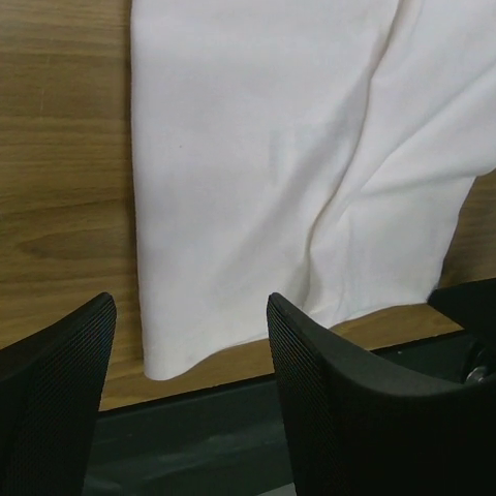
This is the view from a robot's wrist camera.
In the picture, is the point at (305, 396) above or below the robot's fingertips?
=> below
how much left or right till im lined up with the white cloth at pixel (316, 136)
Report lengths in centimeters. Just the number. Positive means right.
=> +6.6
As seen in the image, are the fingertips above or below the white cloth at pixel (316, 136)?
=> below
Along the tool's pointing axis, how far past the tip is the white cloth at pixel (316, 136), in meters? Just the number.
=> 0.106
